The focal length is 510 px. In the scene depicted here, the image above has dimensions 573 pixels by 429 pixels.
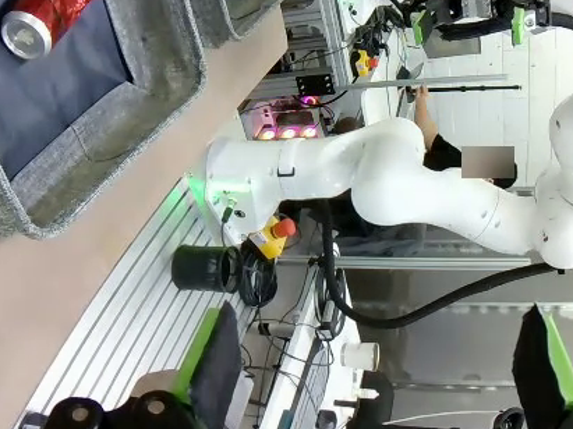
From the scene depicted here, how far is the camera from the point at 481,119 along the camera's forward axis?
126.85 inches

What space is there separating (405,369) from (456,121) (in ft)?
5.562

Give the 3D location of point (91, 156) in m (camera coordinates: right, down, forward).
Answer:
(-0.191, -0.054, 0.469)

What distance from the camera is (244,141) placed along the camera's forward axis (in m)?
0.969

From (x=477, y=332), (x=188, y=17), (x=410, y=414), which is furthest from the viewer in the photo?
(x=477, y=332)

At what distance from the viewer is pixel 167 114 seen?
489 millimetres

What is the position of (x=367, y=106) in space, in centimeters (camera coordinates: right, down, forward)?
(33.1, -44.8, 205.0)

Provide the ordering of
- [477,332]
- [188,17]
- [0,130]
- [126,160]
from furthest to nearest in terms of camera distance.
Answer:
[477,332]
[188,17]
[126,160]
[0,130]

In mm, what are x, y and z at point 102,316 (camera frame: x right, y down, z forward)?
(-271, 149, 700)

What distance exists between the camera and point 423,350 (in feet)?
10.080

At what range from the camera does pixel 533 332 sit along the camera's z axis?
12.1cm

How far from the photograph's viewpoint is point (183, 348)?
891 millimetres

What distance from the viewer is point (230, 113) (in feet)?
2.481

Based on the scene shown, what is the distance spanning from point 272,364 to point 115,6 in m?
0.846

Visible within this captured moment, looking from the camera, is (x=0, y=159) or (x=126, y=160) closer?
(x=0, y=159)

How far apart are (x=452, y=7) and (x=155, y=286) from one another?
2.041 ft

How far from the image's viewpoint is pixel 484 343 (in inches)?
117.99

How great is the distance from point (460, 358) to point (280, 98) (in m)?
1.993

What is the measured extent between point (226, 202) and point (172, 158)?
1.083ft

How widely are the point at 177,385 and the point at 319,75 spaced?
6.344 ft

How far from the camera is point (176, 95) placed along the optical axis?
1.751ft

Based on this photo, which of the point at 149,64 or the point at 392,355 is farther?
the point at 392,355
